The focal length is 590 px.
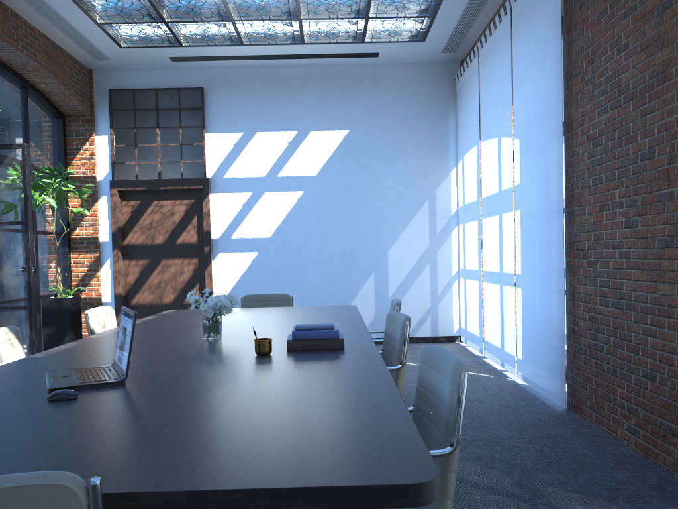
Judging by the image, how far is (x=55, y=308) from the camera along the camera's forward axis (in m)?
6.84

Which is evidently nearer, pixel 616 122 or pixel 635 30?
pixel 635 30

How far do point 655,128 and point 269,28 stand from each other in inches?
194

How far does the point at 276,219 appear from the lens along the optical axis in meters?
8.40

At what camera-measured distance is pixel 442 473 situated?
6.43 ft

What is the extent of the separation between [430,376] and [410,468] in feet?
3.20

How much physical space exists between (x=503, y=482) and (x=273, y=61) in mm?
6620

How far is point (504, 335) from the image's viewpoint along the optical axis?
6.24 meters

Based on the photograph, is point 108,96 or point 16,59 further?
point 108,96

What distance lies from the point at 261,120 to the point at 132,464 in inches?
295

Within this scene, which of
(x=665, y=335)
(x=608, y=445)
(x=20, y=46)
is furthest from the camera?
(x=20, y=46)

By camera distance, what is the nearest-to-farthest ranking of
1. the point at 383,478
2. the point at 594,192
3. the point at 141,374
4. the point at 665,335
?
1. the point at 383,478
2. the point at 141,374
3. the point at 665,335
4. the point at 594,192

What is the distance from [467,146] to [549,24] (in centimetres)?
297

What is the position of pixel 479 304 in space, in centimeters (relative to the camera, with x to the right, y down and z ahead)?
(174, 33, 731)

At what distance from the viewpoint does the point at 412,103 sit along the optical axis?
836 cm

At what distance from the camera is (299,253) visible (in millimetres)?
8419

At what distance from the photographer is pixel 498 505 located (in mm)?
2987

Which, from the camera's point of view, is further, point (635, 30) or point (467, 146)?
point (467, 146)

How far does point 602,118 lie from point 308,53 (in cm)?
478

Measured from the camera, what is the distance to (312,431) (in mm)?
1609

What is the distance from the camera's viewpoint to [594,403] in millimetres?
4302

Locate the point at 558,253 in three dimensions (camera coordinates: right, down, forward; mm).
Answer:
(1761, -196, 4708)

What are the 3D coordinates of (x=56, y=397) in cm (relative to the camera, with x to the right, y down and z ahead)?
(-98, 41, 203)
